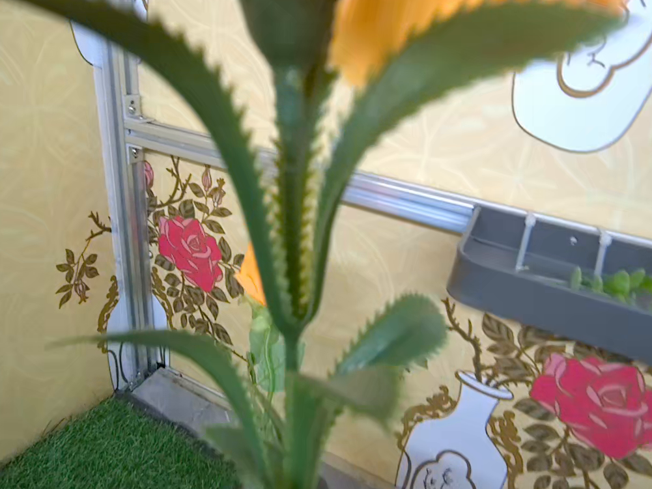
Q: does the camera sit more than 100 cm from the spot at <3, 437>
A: No
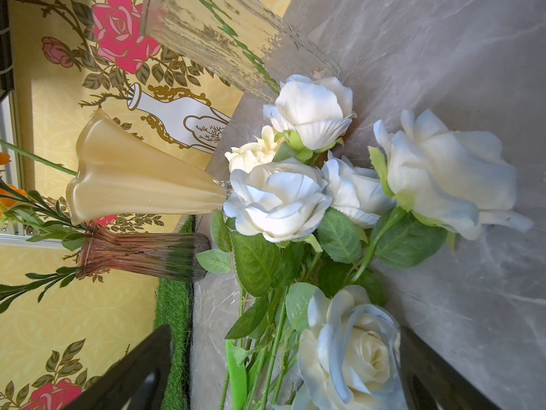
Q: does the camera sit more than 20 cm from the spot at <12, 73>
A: Yes
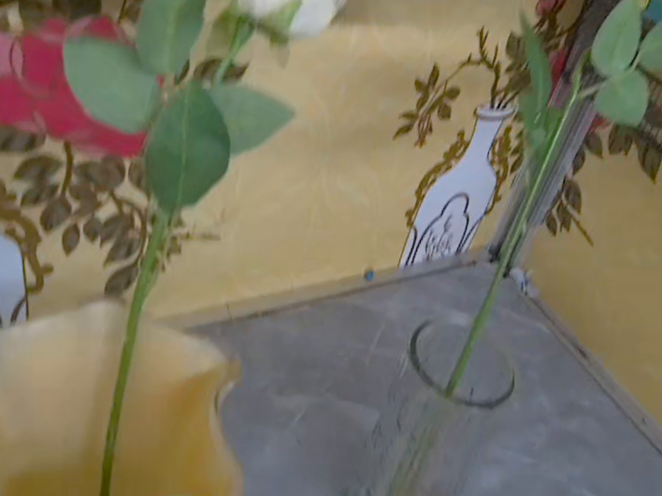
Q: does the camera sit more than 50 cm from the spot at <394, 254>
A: Yes
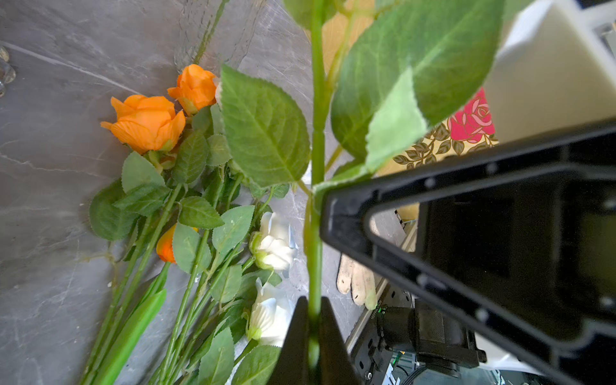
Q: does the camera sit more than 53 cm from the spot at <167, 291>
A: No
